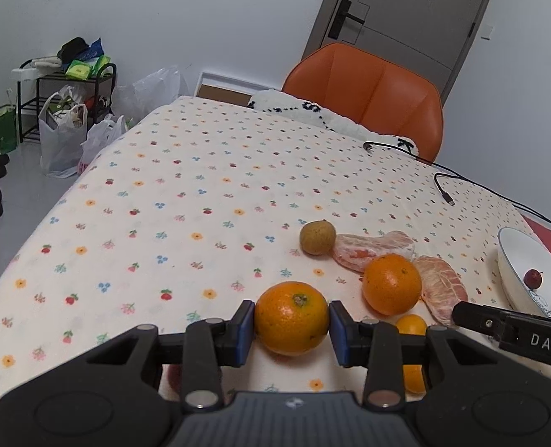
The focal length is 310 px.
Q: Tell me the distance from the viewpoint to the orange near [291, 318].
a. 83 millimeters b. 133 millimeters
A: b.
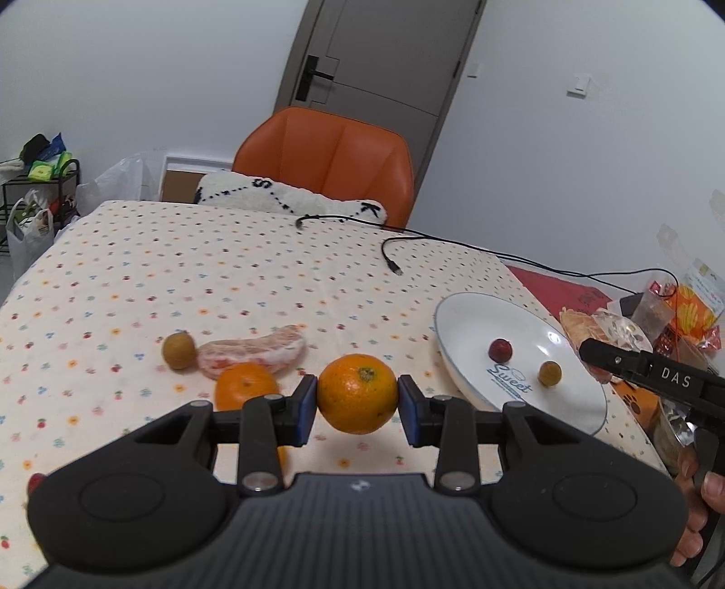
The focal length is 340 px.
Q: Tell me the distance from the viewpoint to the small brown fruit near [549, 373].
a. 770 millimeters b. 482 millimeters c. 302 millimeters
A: c.
